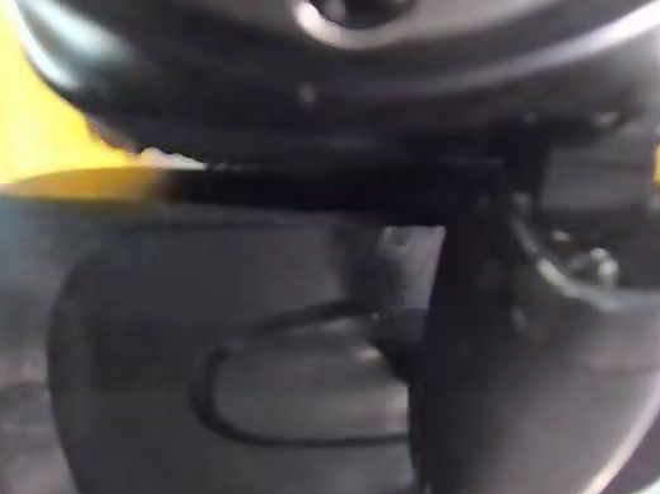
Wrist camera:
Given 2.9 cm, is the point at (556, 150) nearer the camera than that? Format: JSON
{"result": false}
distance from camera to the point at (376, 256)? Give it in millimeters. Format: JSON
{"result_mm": 93}
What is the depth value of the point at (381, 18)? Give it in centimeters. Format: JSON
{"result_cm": 4.4}
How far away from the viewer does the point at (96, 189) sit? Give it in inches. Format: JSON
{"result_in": 3.4}
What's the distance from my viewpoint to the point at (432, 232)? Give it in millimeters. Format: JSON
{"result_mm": 88}
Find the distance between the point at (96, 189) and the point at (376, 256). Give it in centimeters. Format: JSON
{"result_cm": 6.2}
